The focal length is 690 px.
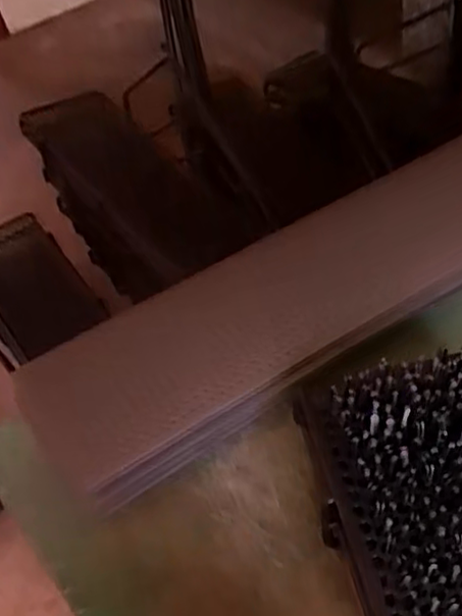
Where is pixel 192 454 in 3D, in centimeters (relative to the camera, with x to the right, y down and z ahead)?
(-2.9, 11.2, 51.5)

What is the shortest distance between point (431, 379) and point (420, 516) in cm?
10.3

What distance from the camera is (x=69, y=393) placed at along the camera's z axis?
0.561 meters

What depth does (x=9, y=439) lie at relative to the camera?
55.1cm

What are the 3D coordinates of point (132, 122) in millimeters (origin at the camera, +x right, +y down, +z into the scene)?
(-153, -283, 1261)

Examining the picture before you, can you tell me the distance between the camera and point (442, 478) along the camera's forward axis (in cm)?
39.0

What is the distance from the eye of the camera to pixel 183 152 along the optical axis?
126.6cm

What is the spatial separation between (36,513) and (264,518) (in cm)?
16.5

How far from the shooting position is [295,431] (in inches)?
20.61

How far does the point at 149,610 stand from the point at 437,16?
1.312m

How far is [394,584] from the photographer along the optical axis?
1.159 feet

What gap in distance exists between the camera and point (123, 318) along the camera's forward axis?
0.596 meters

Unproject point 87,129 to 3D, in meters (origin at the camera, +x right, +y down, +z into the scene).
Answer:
(-0.231, -0.278, 1.296)

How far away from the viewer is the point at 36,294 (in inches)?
59.64

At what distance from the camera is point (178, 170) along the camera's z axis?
1.308 m

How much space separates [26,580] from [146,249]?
61.1cm

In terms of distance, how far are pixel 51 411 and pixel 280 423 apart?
17.9cm

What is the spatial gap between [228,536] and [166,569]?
49mm
